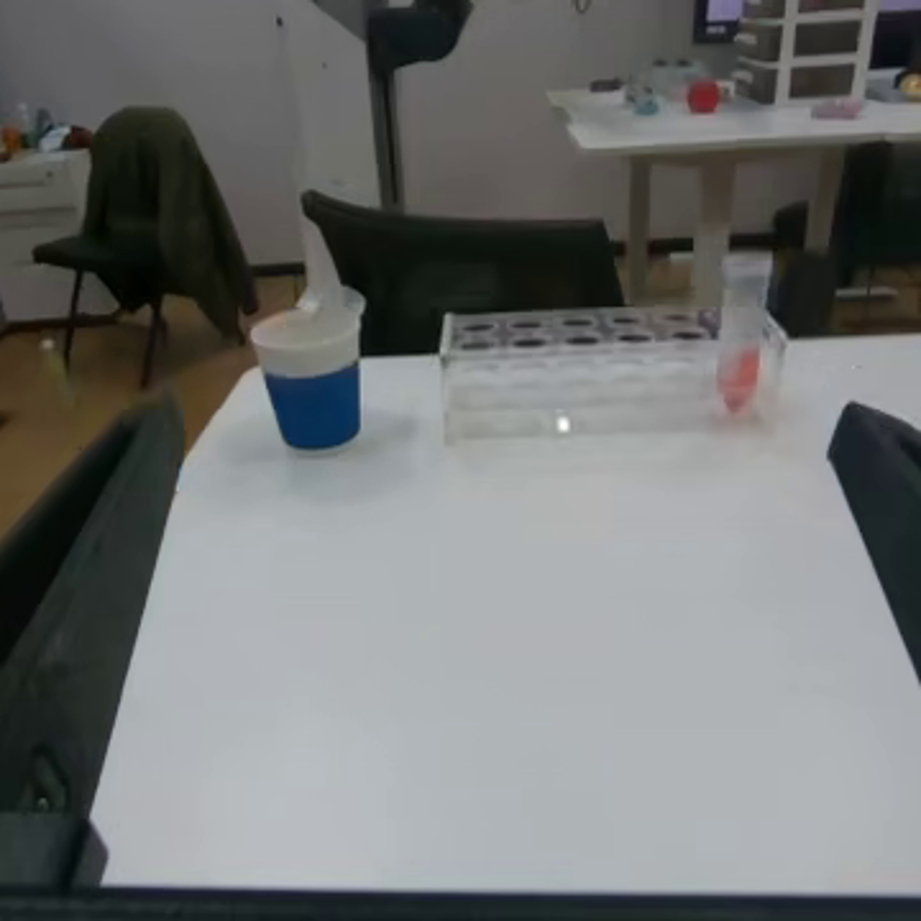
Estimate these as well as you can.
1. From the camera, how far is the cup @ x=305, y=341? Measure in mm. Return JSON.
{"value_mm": 608}
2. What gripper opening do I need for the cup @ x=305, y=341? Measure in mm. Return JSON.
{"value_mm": 66}
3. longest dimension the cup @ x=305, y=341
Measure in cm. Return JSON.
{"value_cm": 11.3}
